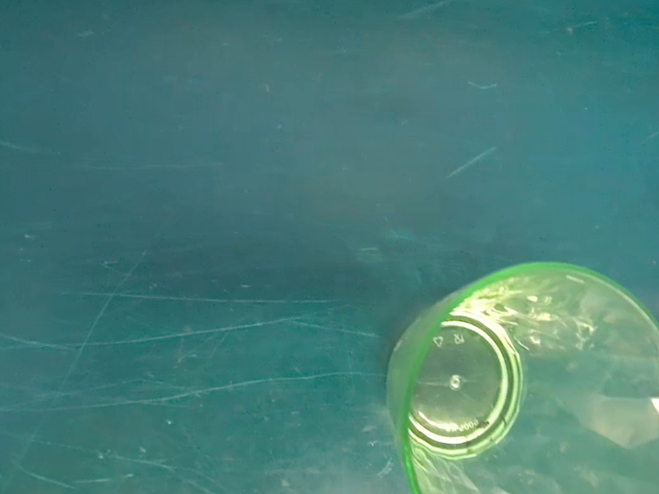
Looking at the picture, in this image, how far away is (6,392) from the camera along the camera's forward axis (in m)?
0.166

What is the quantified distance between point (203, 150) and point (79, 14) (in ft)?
0.226

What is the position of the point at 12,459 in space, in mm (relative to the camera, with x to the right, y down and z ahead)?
(-116, 74, 163)

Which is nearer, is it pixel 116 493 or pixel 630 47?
pixel 116 493

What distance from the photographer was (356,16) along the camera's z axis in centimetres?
18.6

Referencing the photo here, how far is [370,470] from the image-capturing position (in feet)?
0.540

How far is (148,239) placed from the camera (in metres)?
0.173

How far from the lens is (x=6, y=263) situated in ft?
0.562

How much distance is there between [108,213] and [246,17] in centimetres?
9.2

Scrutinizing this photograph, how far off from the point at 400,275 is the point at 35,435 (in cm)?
14.9

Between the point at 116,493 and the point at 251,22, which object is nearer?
the point at 116,493

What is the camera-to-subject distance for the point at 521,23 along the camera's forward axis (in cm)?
18.7

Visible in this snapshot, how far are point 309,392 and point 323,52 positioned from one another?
0.431 ft

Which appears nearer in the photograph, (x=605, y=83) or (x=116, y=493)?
(x=116, y=493)

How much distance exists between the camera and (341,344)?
0.170 m

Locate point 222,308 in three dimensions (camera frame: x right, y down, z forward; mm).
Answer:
(-41, 23, 171)

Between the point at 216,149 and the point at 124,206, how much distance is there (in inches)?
1.60

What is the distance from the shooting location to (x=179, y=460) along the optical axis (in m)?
0.164

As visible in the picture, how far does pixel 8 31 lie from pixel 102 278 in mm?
97

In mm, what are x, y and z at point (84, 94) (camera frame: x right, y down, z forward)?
(-94, -55, 179)

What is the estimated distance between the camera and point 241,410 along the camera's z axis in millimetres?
166
